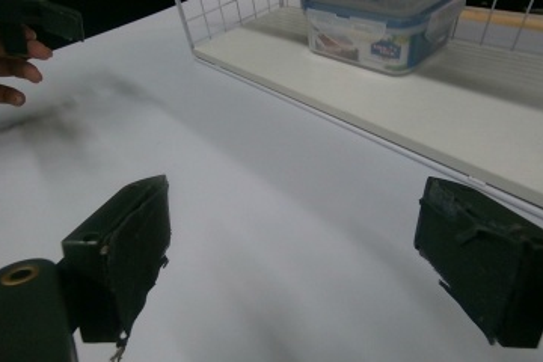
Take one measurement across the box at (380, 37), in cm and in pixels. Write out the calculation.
True span ≈ 12.5 cm
Endpoints: (308, 37), (448, 37)
Span in pixels = 448 - 308 = 140 px
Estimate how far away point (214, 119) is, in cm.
30.3
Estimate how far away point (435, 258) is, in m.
0.09
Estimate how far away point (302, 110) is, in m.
0.29
